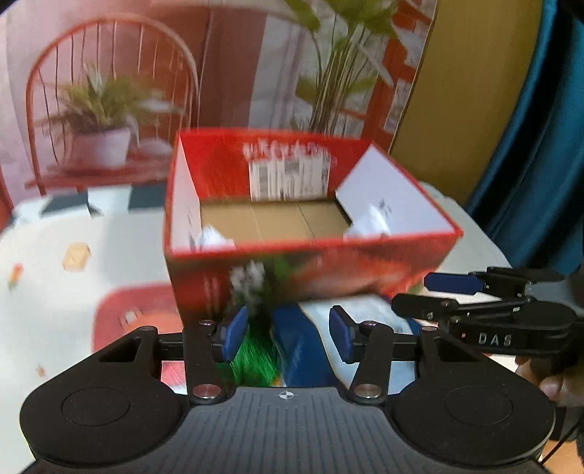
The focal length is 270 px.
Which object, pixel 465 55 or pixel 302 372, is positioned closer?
pixel 302 372

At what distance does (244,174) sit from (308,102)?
272 mm

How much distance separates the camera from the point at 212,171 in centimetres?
36.2

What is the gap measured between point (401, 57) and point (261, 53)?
0.32 metres

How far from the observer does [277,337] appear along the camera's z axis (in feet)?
0.68

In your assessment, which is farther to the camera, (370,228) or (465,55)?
(465,55)

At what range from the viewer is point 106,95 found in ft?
1.25

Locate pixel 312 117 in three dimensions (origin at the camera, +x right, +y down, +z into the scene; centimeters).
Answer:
(4.7, -28.0, 55.9)

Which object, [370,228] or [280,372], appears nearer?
[280,372]

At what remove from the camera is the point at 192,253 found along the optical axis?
0.561 ft

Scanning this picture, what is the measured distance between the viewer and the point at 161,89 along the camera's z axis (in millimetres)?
420

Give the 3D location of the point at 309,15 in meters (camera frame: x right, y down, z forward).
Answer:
(0.035, -0.440, 0.389)

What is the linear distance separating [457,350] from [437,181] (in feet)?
2.46

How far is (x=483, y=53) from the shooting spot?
1.406 feet

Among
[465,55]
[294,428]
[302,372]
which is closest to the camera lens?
[294,428]

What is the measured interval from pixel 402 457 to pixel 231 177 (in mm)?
380

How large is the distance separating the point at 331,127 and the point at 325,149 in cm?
23.7

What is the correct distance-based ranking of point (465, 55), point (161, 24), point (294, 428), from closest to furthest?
point (294, 428) < point (161, 24) < point (465, 55)

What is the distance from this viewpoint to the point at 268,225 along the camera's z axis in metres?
0.39

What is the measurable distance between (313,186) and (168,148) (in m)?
0.32

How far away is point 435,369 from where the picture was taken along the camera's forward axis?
6.4cm

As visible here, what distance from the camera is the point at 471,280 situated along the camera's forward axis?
0.22 metres

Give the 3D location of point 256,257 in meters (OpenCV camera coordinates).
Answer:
(-0.024, 0.009, 0.193)
